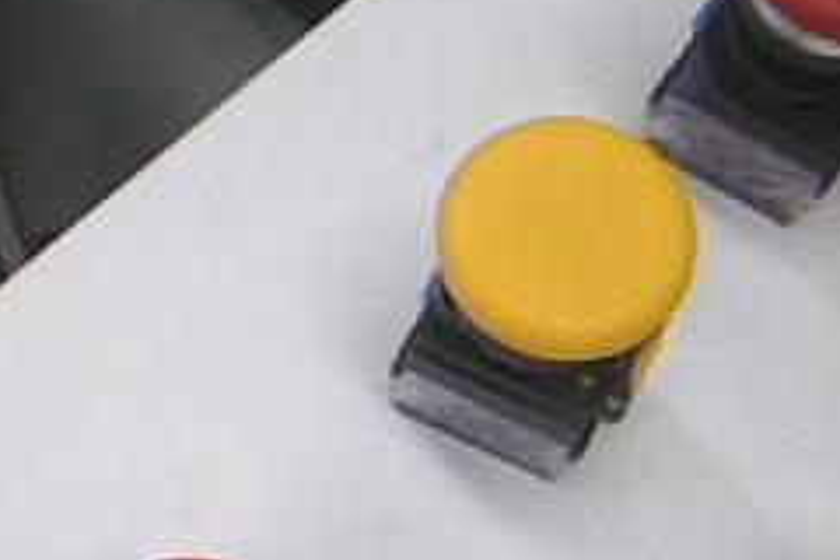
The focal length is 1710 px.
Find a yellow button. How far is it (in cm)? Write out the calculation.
Location: (565, 222)
Edge pixels: (439, 239), (694, 239)
Span in pixels = 694 - 439 = 255 px
Physical span ≈ 3.7 cm
Depth = focal length · physical span / span in pixels = 1710 · 3.7 / 255 = 24.8 cm
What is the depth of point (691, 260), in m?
0.249
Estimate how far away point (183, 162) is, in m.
0.336
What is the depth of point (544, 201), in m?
0.251
